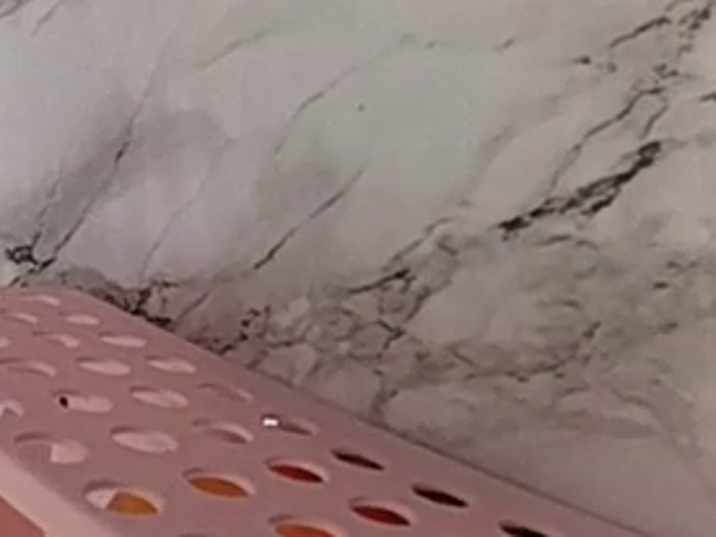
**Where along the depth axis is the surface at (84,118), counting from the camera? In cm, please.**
I'd say 21.7 cm.

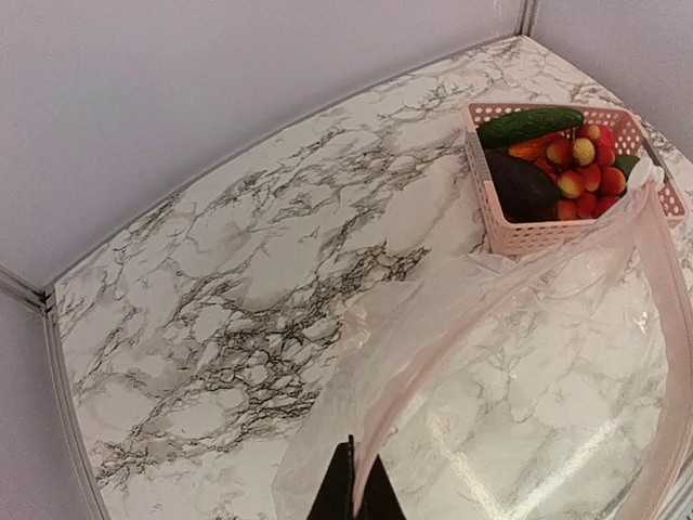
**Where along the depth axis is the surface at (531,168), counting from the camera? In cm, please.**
I'd say 40.2 cm.

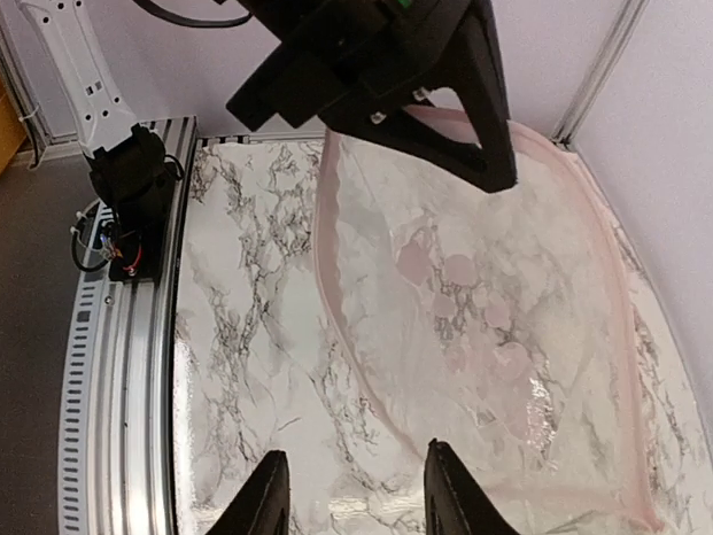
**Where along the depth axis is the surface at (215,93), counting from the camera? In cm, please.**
I'd say 57.7 cm.

